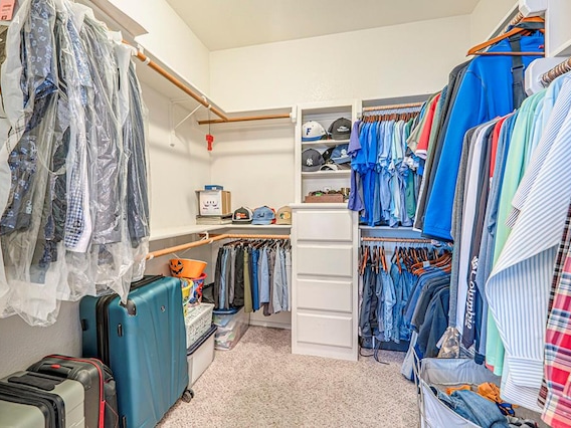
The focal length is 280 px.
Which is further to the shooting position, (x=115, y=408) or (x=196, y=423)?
(x=196, y=423)

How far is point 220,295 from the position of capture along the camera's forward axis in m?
2.31

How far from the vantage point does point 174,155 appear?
90.7 inches

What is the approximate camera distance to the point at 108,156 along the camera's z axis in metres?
0.98

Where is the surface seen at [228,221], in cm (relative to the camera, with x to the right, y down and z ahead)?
(-55, 7, 263)

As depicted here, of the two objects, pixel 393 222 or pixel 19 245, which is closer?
pixel 19 245

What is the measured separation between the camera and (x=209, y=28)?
2433 mm

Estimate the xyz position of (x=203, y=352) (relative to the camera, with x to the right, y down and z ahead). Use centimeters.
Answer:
(-59, 100, 198)

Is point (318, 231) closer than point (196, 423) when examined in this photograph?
No

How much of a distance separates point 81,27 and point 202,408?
1.96 metres

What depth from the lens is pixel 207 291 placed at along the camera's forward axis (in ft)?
8.10

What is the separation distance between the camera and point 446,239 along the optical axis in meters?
1.16

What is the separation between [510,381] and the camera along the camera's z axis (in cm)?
72

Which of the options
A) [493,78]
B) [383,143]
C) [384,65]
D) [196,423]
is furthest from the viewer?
[384,65]

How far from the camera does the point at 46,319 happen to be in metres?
0.85

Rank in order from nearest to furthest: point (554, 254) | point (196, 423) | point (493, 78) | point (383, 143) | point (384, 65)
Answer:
point (554, 254) < point (493, 78) < point (196, 423) < point (383, 143) < point (384, 65)

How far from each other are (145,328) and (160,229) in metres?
0.84

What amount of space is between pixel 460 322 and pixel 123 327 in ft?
4.60

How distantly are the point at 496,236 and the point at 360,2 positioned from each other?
2.17 meters

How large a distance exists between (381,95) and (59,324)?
8.54 ft

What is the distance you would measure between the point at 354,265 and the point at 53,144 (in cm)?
199

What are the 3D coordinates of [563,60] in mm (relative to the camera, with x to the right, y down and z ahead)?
(918, -508, 970)

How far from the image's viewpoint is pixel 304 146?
8.41ft
